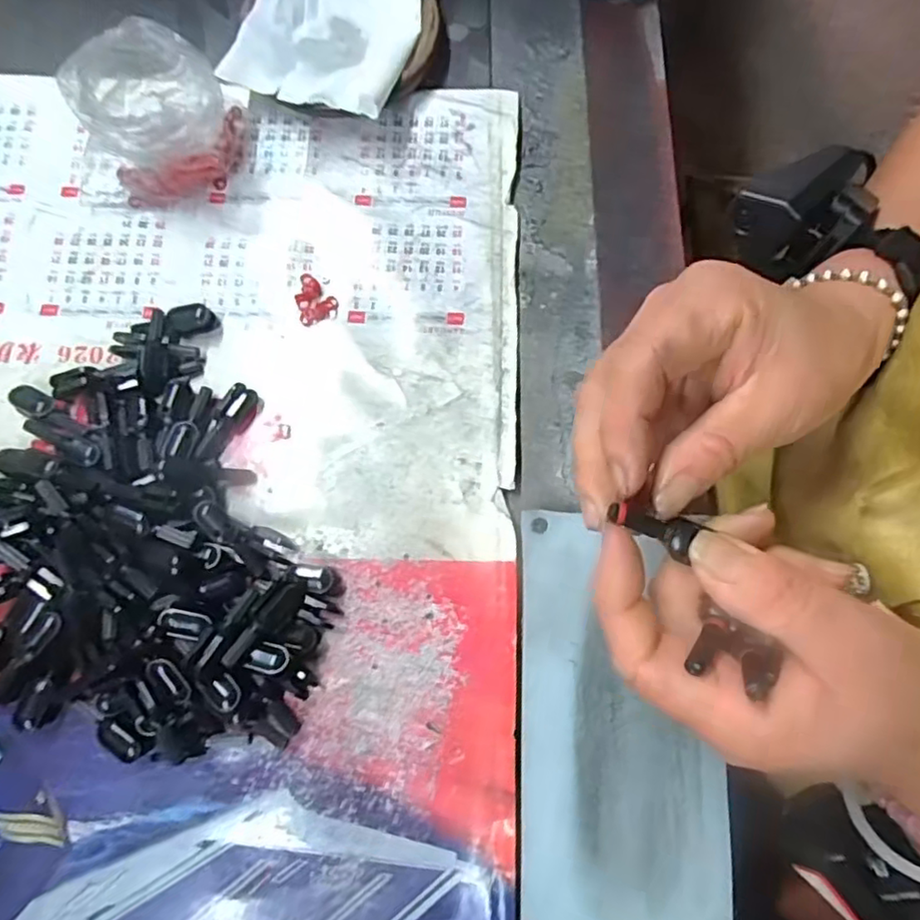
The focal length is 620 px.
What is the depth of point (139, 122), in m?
0.300
